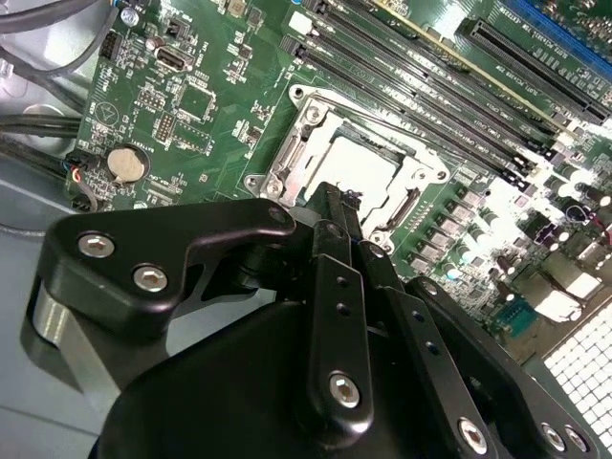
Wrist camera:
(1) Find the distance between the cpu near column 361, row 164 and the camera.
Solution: approx. 8.2 in
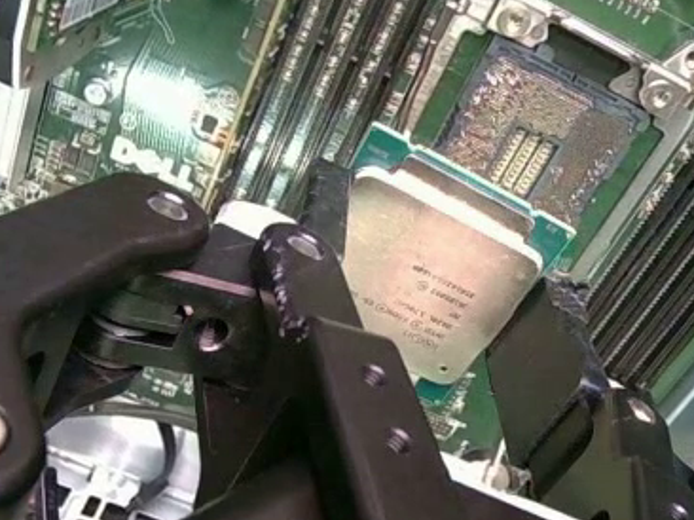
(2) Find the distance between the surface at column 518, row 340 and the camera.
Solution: approx. 5.9 in
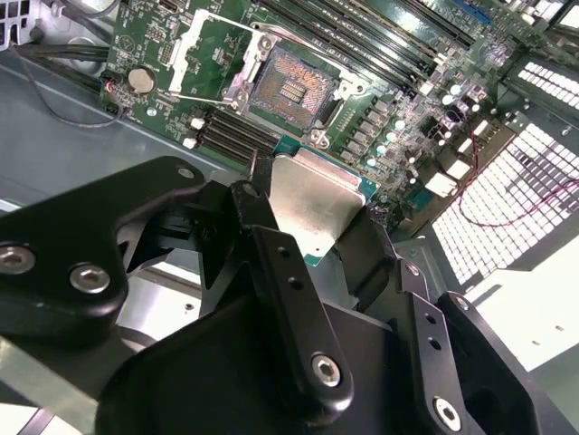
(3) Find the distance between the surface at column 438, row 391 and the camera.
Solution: approx. 2.8 in
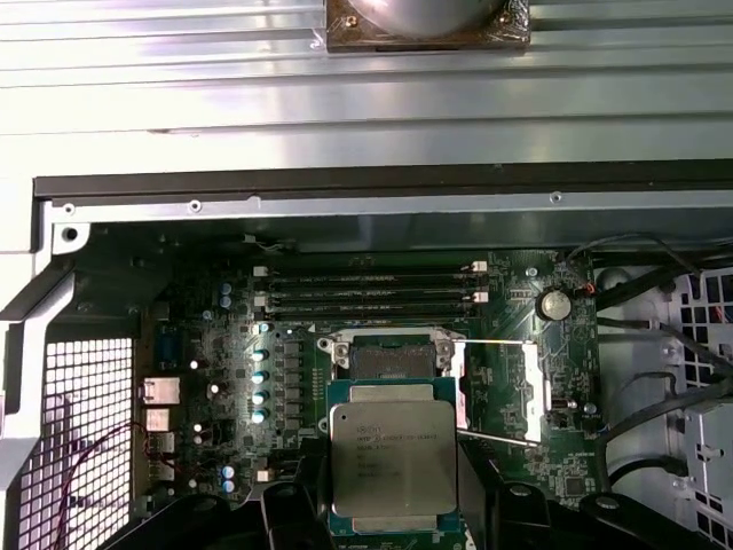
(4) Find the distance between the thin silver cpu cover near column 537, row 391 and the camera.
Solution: approx. 10.4 in
